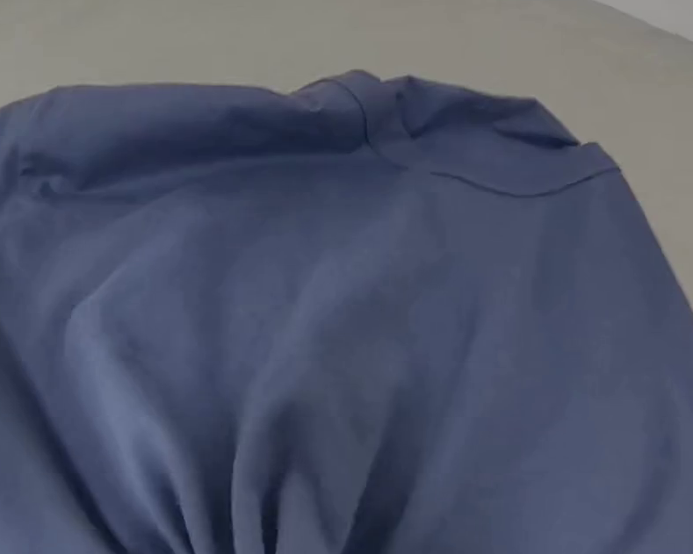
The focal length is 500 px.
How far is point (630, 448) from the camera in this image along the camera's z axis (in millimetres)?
142

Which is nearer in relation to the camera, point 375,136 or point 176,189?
point 176,189

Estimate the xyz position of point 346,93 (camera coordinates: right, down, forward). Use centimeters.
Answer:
(0.2, -7.7, 20.4)

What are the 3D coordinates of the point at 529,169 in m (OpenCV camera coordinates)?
(0.082, -0.051, 0.217)

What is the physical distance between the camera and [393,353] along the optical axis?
146 millimetres

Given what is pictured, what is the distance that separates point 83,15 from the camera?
0.390 meters

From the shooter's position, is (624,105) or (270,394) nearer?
(270,394)

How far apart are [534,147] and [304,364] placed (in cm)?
16.3

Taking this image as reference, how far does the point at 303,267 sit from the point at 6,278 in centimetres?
10.6

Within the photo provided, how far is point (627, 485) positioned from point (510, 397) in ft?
0.159

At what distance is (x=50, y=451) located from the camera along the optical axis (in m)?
0.111

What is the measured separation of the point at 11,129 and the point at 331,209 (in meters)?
0.142

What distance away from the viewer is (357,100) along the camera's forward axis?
205 millimetres

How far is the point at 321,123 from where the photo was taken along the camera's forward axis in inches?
7.89

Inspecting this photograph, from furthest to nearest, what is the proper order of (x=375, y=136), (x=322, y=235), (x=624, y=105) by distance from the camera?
(x=624, y=105)
(x=375, y=136)
(x=322, y=235)

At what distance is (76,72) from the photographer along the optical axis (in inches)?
11.40

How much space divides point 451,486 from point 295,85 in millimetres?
230

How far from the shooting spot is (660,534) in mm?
124

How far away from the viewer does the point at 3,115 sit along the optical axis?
186mm

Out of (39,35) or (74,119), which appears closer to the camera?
(74,119)

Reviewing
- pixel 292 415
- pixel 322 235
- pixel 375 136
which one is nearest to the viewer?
pixel 292 415

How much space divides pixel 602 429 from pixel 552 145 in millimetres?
143

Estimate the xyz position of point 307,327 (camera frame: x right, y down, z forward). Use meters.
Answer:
(-0.011, 0.014, 0.144)
